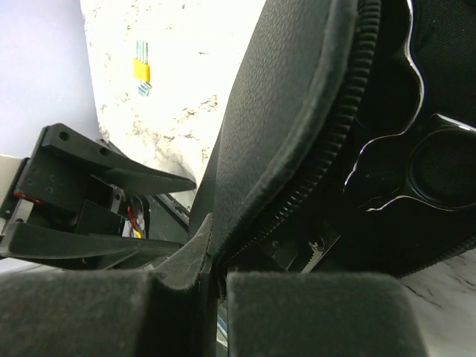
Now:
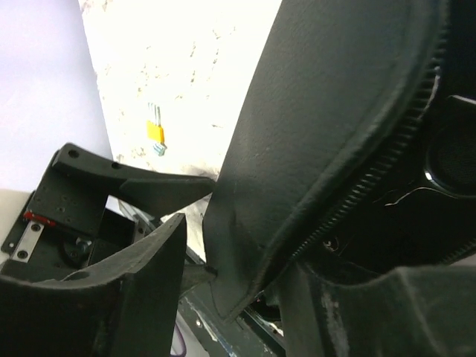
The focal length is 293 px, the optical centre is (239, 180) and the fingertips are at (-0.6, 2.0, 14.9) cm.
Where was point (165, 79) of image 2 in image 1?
[156, 11]
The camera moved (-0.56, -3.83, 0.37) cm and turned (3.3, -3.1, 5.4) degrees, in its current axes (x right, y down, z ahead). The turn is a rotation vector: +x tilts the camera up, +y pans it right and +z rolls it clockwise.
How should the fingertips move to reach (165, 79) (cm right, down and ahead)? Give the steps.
In image 1: (156, 11)
Lens distortion: small
Without the rotation = (156, 11) rotated by (-3.3, 3.1, -5.4) degrees = (161, 42)
Disparity in y = 42 - 79 = -37 px
Pixels from centre = 42 - 180 = -138 px
Depth = (focal length * move down - pixels from centre * move ahead) / disparity = (293 * (-3.83) - (-138) * 0.37) / (-37) = (-1122.19 - (-51.06)) / (-37) = -1071.13 / (-37) = 28.9 cm
Right of the camera = (x - centre x) * depth / focal length = (165 - 239) * 28.9 / 293 = -7.3 cm
Down from the camera = (y - centre y) * depth / focal length = (79 - 180) * 28.9 / 293 = -10.0 cm
Offset = (right, down, depth) - fingertips = (-7.3, -10.0, 28.9) - (-0.6, 2.0, 14.9) = (-6.7, -12.0, 14.0) cm
Is that point where the fingertips would close? no
